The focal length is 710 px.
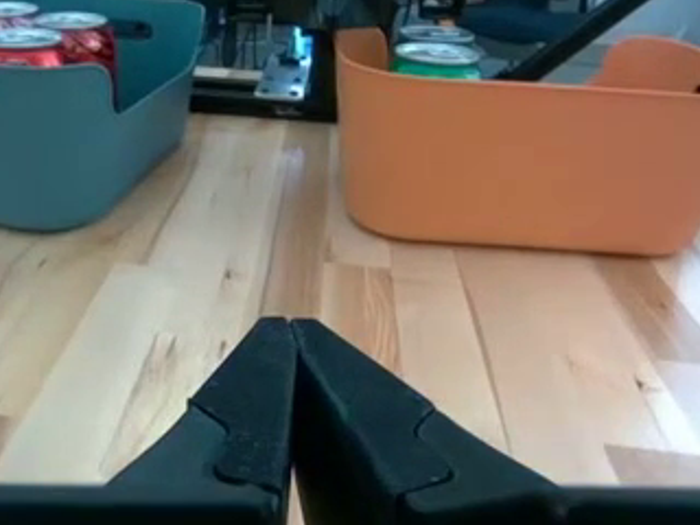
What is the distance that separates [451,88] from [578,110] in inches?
3.22

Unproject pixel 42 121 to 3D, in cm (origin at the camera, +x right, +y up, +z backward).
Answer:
(-19.4, 8.9, -42.1)

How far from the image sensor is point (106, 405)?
0.319m

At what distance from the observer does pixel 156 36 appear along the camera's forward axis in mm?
612

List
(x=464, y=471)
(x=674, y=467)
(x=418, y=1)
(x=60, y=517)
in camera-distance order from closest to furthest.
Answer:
(x=60, y=517), (x=464, y=471), (x=674, y=467), (x=418, y=1)

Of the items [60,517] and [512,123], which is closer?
[60,517]

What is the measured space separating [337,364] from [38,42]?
1.467 feet

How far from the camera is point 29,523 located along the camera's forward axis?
3.4cm

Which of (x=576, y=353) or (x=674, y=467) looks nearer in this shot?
(x=674, y=467)

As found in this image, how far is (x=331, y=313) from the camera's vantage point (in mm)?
405

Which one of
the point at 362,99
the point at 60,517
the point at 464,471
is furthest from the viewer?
the point at 362,99

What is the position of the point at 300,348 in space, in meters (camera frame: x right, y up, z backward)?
(-0.007, -0.011, -0.094)

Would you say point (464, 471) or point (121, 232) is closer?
point (464, 471)

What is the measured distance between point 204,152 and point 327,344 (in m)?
0.507

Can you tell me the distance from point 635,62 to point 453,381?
0.454 m

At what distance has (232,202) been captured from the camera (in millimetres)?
506

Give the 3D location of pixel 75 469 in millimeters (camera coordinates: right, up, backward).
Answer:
(-115, -87, -286)

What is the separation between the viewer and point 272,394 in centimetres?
7.9

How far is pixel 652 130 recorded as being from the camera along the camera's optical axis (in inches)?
19.18

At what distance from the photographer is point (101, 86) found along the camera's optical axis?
42.9cm

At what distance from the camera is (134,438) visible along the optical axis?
0.305 m

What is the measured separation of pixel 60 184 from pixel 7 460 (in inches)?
8.49

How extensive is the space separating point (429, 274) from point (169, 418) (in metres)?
0.198
